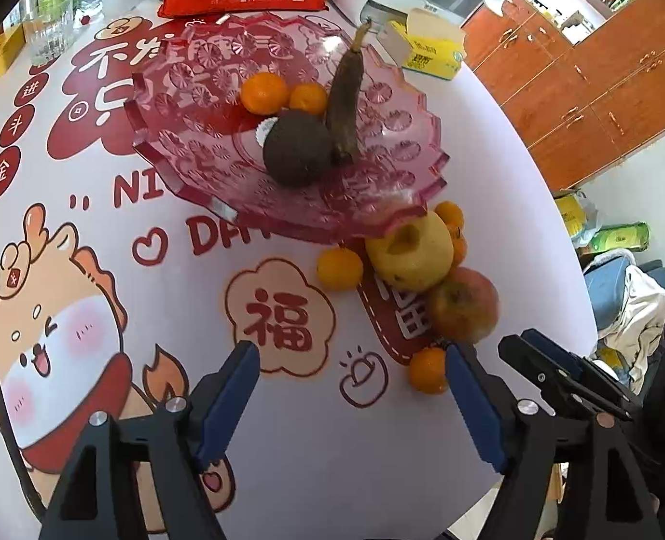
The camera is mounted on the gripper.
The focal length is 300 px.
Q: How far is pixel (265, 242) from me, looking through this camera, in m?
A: It's about 0.228 meters away.
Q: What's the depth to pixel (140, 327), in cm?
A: Pixel (140, 327) sits about 17.3 centimeters away.
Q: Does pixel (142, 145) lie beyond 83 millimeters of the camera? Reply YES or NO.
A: YES
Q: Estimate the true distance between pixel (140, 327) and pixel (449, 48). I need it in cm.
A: That's roughly 59.4 centimeters.
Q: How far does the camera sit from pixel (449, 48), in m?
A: It's about 0.393 meters away.
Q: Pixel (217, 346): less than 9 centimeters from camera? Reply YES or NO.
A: NO
